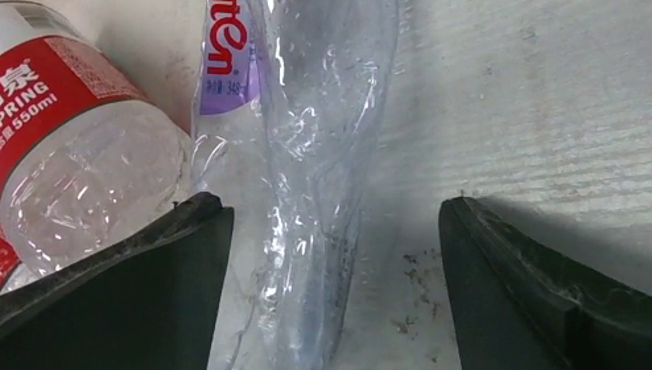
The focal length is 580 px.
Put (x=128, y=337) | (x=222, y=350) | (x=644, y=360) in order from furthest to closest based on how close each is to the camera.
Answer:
(x=222, y=350), (x=128, y=337), (x=644, y=360)

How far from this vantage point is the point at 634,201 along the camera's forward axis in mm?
126

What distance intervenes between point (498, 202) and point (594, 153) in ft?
0.087

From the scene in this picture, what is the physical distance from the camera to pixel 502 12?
0.475 feet

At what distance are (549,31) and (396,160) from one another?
54mm

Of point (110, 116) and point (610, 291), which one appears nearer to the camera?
point (610, 291)

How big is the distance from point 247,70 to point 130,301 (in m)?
0.096

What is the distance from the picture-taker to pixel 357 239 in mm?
172

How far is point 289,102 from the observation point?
15.2 centimetres

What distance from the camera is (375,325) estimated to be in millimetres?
169

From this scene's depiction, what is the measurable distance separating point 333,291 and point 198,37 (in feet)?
0.380

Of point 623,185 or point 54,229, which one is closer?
point 623,185

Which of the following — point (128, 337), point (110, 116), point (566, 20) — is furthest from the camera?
point (110, 116)

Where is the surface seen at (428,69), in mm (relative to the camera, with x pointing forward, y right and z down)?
(159, 29, -33)

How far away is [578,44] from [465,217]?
52mm

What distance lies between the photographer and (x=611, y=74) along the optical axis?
128mm

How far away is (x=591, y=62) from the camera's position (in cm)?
13.1

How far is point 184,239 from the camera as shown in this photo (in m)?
0.109

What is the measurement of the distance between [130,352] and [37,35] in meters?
0.173

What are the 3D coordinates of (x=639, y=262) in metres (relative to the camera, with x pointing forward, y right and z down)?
(0.125, 0.069, 0.017)

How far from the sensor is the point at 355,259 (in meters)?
0.174

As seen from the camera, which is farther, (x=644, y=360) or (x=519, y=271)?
(x=519, y=271)

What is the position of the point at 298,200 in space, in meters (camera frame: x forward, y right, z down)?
(0.158, -0.007, 0.004)
